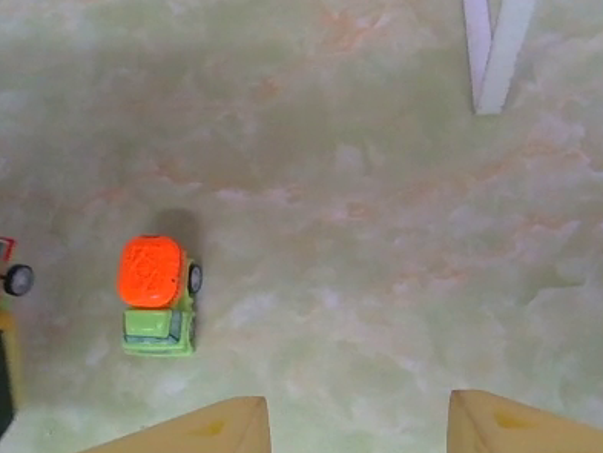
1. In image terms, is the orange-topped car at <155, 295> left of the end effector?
Yes.
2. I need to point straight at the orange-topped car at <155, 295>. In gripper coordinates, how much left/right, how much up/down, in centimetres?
8 cm to the left and 7 cm down.
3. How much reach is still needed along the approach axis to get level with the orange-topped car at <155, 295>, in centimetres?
Approximately 13 cm.
